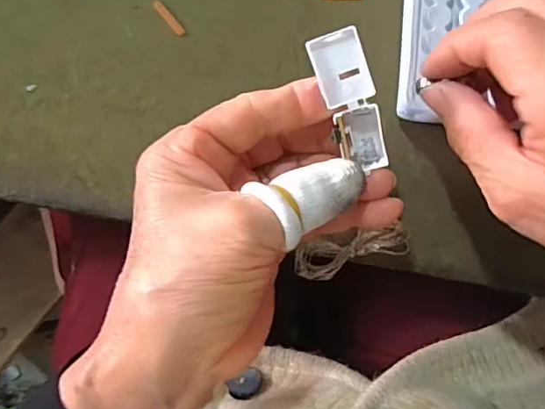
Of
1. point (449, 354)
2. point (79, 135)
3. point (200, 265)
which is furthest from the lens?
point (449, 354)

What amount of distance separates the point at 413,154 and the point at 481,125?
2.92 inches

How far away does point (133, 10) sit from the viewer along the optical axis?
0.875ft

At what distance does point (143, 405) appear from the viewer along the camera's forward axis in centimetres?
19.0

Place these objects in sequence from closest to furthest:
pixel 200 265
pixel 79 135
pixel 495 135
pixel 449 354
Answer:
pixel 200 265 < pixel 495 135 < pixel 79 135 < pixel 449 354

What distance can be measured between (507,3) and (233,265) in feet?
0.454

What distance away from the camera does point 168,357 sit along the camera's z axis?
0.179m

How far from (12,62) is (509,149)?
229 mm

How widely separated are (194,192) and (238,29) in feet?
0.392

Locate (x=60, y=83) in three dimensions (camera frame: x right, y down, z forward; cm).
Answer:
(-10.6, -6.0, 26.2)

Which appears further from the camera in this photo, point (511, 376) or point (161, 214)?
point (511, 376)

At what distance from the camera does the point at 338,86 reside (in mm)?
206

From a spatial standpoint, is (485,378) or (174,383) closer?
(174,383)

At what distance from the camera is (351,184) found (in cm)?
20.5

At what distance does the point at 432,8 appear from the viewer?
0.256m

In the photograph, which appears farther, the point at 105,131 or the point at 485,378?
the point at 485,378

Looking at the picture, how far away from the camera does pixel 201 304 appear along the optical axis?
17.6 centimetres

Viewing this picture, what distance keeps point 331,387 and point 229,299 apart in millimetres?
140

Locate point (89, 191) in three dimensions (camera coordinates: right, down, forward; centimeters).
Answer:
(-9.2, -0.6, 26.2)

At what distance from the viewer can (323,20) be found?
27.9 centimetres

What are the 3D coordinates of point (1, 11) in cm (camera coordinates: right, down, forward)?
(-13.4, -9.5, 25.9)

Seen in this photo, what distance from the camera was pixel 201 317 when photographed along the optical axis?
0.177 metres

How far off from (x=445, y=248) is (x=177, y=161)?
158 mm
